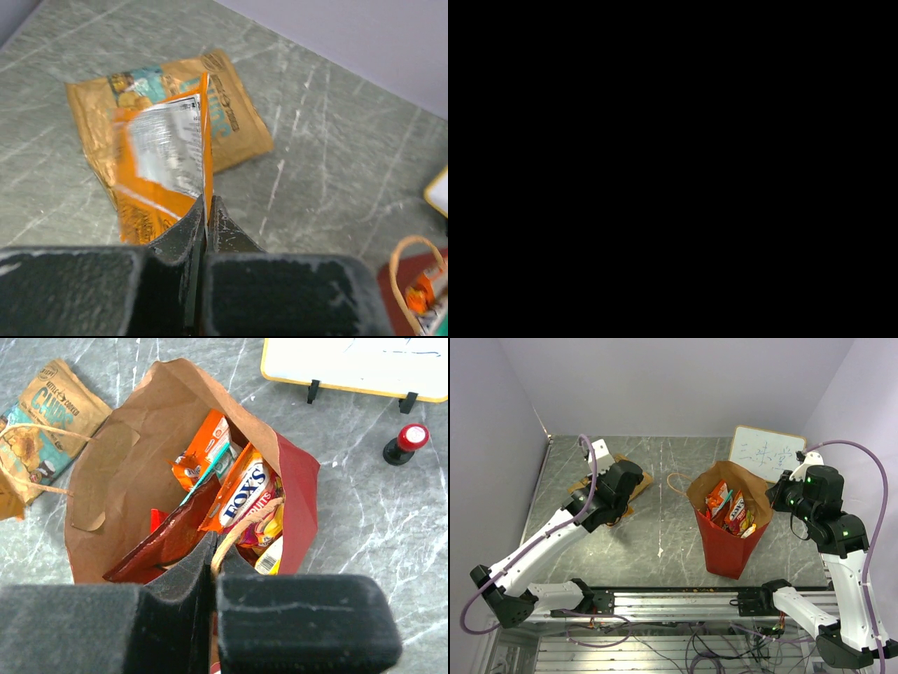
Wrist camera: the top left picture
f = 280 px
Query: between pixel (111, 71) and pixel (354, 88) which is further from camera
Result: Pixel (354, 88), I'd say.
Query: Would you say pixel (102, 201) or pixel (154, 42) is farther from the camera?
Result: Pixel (154, 42) sits farther back.
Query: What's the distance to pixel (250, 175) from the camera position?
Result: Maybe 47.9 centimeters.
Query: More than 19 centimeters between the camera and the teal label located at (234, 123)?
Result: yes
